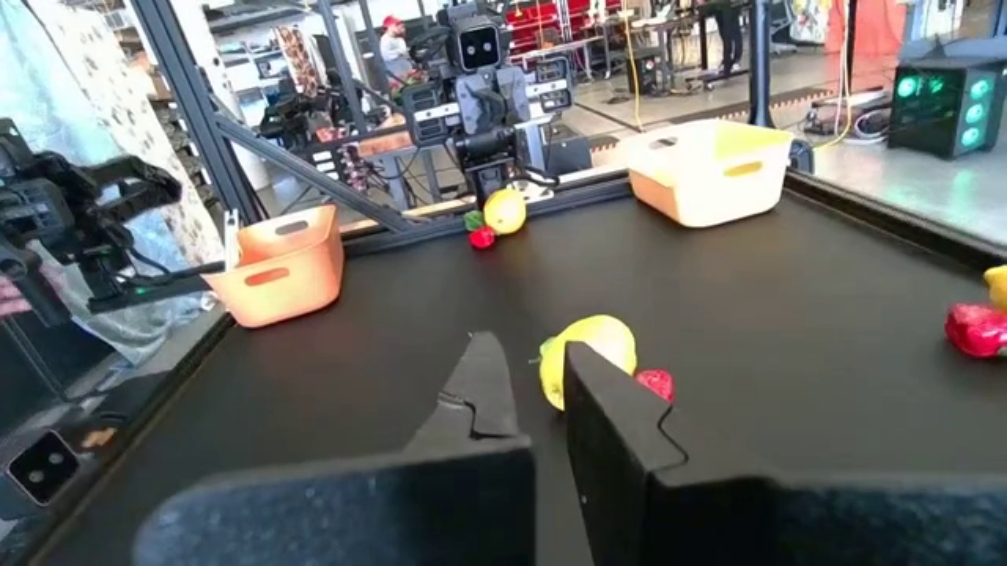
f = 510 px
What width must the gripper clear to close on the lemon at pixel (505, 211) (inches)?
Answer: Something like 2.2 in.
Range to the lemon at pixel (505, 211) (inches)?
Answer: Close to 26.6 in.
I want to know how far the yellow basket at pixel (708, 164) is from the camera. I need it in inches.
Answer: It's about 21.3 in away.
